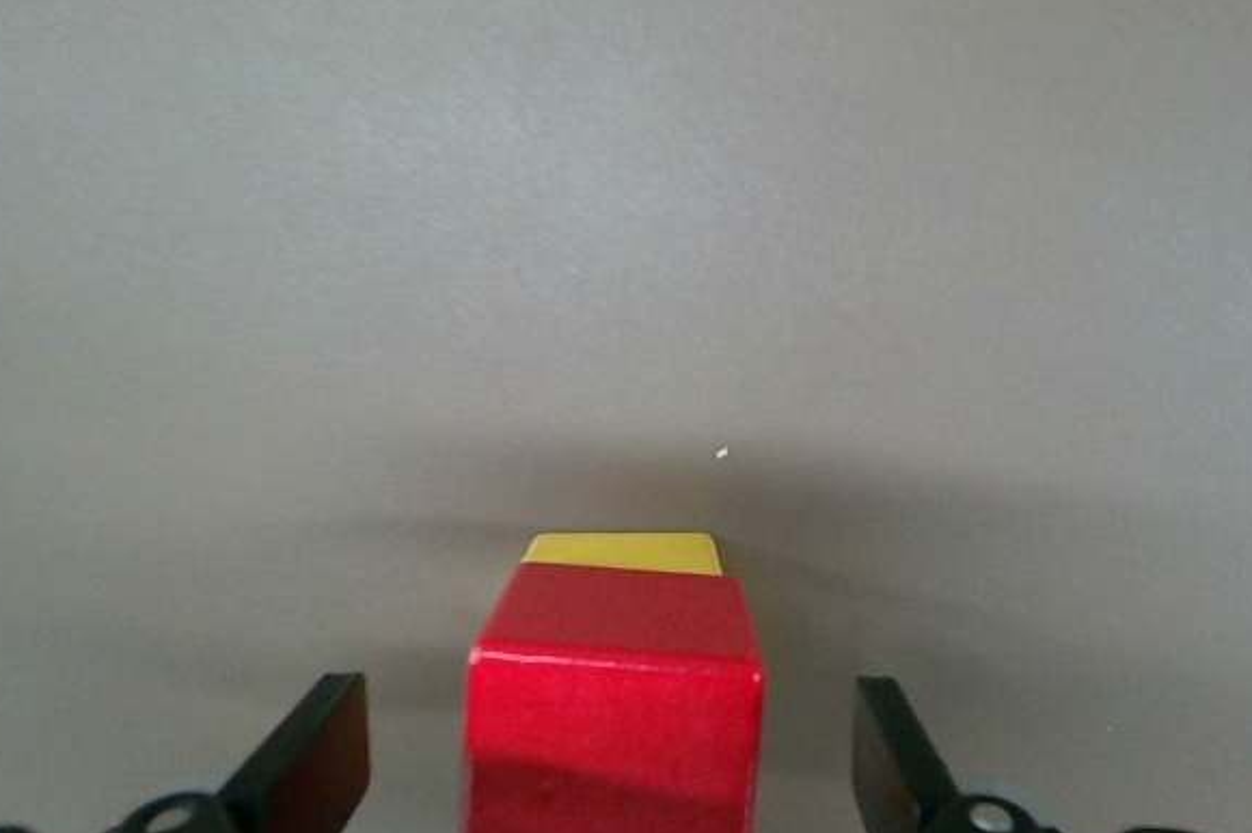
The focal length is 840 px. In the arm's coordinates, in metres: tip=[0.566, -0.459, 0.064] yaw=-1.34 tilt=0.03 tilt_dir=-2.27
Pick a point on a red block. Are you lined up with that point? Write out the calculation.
Red block: pixel (618, 728)
Spot straight below the gripper: (612, 696)
Offset right in the picture ≈ 0.002 m
Offset up in the picture ≈ 0.005 m (as if seen from straight overhead; perspective puts the point's pixel below the landing spot)
Picture right, in the arm's axes = (cos(yaw), sin(yaw)) = (cos(-1.34), sin(-1.34)) = (0.229, -0.973)
Picture up, in the arm's axes = (-sin(yaw), cos(yaw)) = (0.973, 0.229)
Move = offset right × picture right + offset up × picture up = 0.002 × (0.229, -0.973) + 0.005 × (0.973, 0.229) = (0.005, -0.001) m
Goal = tip + move = (0.566, -0.459) + (0.005, -0.001) = (0.571, -0.460) m
Distance to move = √(0.005² + (-0.001)²) = 0.005 m
Lined up (within 0.02 m)? 0.005 < 0.02, so yes
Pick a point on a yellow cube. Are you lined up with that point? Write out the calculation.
Yellow cube: pixel (620, 553)
Spot straight below the gripper: (612, 696)
Offset right in the picture ≈ 0.000 m
Offset up in the picture ≈ 0.013 m
Picture right, in the arm's axes = (cos(yaw), sin(yaw)) = (cos(-1.34), sin(-1.34)) = (0.229, -0.973)
Picture up, in the arm's axes = (-sin(yaw), cos(yaw)) = (0.973, 0.229)
Move = offset right × picture right + offset up × picture up = 0.000 × (0.229, -0.973) + 0.013 × (0.973, 0.229) = (0.013, 0.003) m
Goal = tip + move = (0.566, -0.459) + (0.013, 0.003) = (0.579, -0.456) m
Distance to move = √(0.013² + 0.003²) = 0.013 m
Lined up (within 0.02 m)? 0.013 < 0.02, so yes
